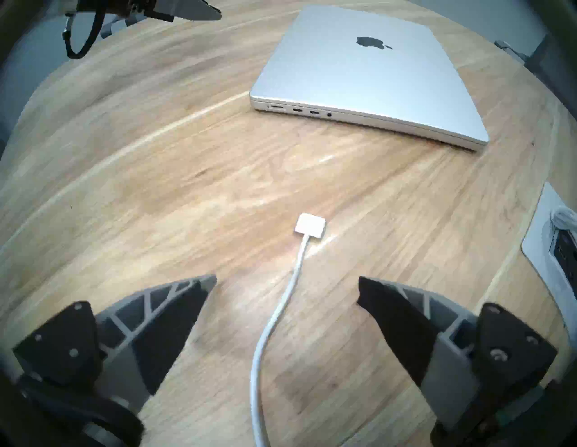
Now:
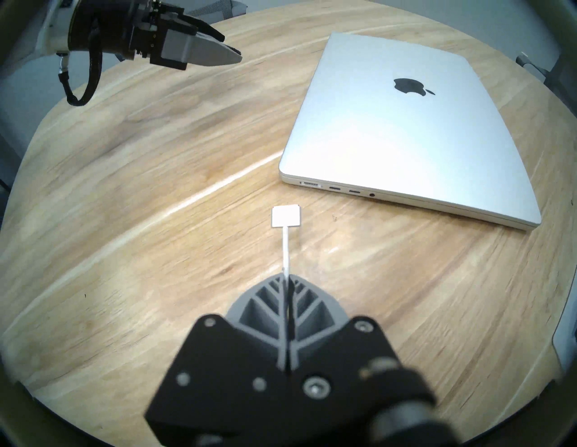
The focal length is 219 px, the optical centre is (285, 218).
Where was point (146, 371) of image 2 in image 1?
[123, 258]
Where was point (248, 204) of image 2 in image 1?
[222, 126]
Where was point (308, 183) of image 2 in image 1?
[274, 106]
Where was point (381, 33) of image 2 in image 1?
[355, 7]
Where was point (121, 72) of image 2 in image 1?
[112, 42]
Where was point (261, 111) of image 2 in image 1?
[238, 61]
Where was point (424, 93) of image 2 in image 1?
[383, 47]
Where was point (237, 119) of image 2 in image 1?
[216, 68]
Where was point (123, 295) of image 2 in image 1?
[107, 201]
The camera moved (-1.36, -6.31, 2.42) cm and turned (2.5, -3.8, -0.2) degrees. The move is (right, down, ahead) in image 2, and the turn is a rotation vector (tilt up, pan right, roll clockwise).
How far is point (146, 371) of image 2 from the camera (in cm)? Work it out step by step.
Match in image 1: (123, 258)
Lens distortion: too large to triangulate
Depth ≈ 11.7 cm
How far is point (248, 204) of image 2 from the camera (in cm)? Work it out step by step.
Match in image 1: (222, 126)
Lens distortion: small
Corrected for the turn = (222, 126) rotated by (-2.5, 3.8, 0.2) degrees = (239, 138)
Shift in y = 138 − 204 = -66 px
Pixels from centre = 138 − 218 = -80 px
Depth = (focal length × move down − pixels from centre × move ahead) ÷ shift = (219 × (-6.31) − (-80) × 2.42) ÷ (-66) = (-1381.89 − (-193.6)) ÷ (-66) = -1188.29 ÷ (-66) = 18.0 cm
